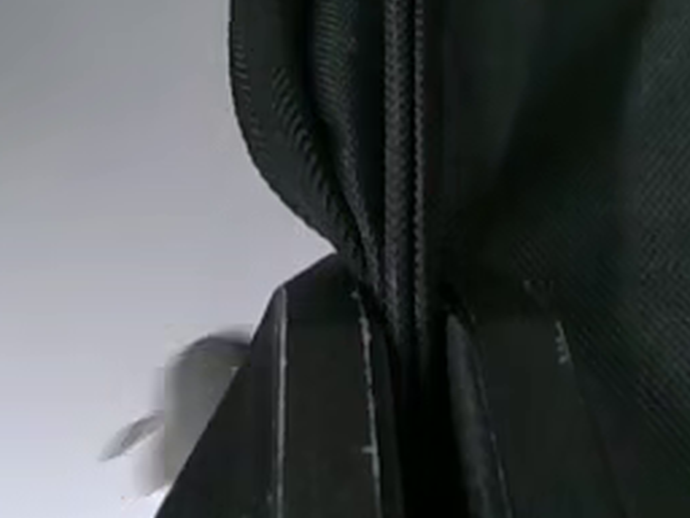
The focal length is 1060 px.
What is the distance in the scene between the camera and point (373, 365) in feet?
0.247

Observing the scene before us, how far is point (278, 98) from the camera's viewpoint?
0.320 feet

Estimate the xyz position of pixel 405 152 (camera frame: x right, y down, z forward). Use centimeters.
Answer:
(0.5, -0.9, 8.7)

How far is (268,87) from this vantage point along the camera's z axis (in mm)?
99

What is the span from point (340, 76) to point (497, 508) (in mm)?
43

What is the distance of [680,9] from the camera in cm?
12.4

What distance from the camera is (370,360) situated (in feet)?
0.248

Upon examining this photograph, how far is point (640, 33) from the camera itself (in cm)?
12.2

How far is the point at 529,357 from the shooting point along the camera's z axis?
7.5cm

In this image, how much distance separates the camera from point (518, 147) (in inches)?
4.45

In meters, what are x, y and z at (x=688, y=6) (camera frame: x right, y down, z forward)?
(0.040, -0.030, 0.125)

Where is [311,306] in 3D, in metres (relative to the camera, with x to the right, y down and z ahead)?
(-0.003, 0.004, 0.082)

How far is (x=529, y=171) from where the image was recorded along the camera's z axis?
0.112 meters
